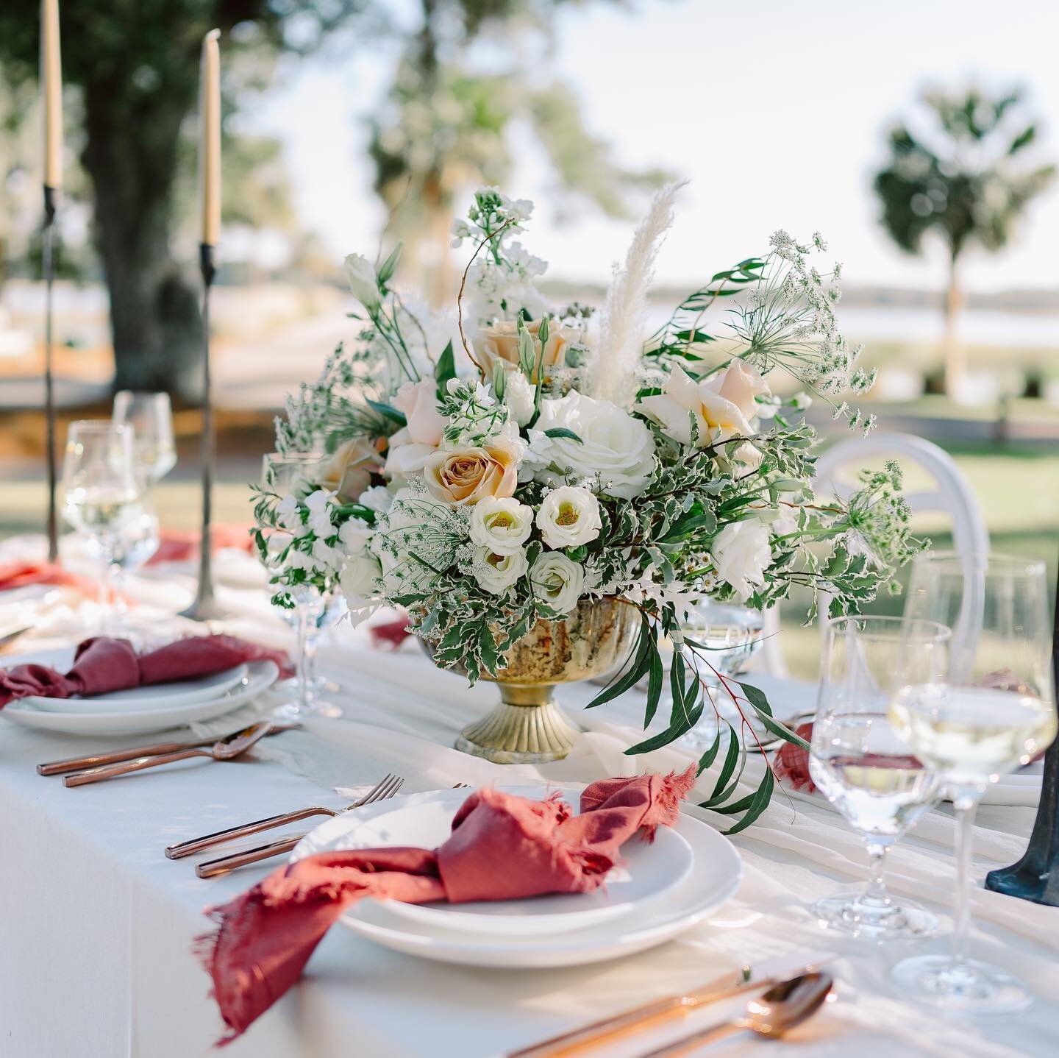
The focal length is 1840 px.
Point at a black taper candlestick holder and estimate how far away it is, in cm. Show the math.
Pixel: (50, 366)
Edge pixels: (47, 185), (53, 559)
Span in the image = √((53 - 47)² + (559 - 185)²) = 374 px
Actual span ≈ 46.1 cm
Depth = focal length × actual span / span in the image = 1840 × 46.1 / 374 = 226.8 cm
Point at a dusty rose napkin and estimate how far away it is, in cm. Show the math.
Pixel: (423, 875)
Edge pixels: (202, 959), (693, 782)
Span in the image = √((693 - 202)² + (959 - 782)²) = 522 px
Actual span ≈ 30.3 cm
Depth = focal length × actual span / span in the image = 1840 × 30.3 / 522 = 106.8 cm
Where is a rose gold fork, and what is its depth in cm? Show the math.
Pixel: (273, 845)
Edge pixels: (195, 872), (466, 783)
Span in the image = √((466 - 195)² + (872 - 783)²) = 285 px
Actual span ≈ 18.1 cm
Depth = focal length × actual span / span in the image = 1840 × 18.1 / 285 = 116.9 cm
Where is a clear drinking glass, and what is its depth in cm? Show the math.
Pixel: (873, 761)
Edge pixels: (873, 617), (873, 939)
Span in the image = 939 - 617 = 322 px
Actual span ≈ 18.6 cm
Depth = focal length × actual span / span in the image = 1840 × 18.6 / 322 = 106.3 cm
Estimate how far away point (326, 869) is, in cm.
105.2
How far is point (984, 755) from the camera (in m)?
1.00
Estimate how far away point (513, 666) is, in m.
1.38
